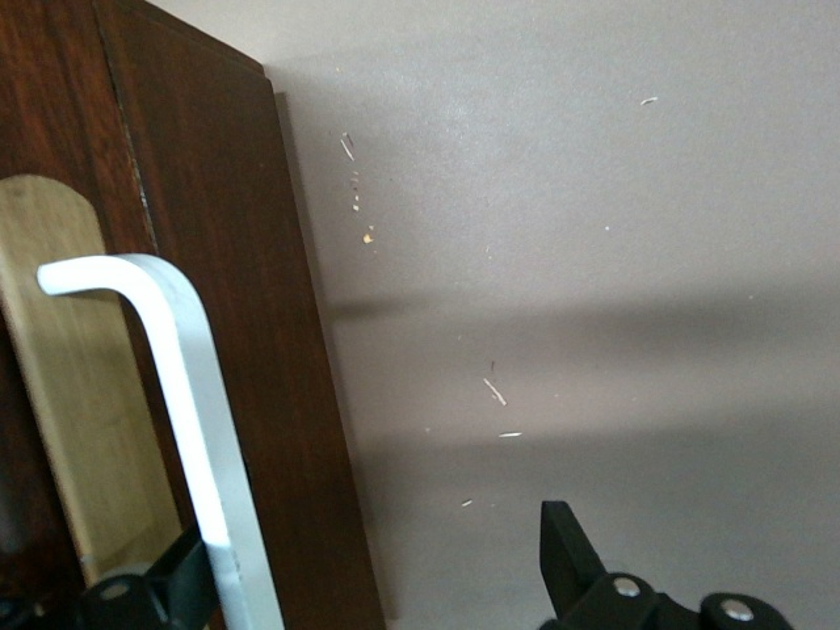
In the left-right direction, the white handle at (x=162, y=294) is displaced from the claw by 2 in left.
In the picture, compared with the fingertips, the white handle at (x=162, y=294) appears higher.
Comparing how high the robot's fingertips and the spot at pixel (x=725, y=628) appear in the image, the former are higher.
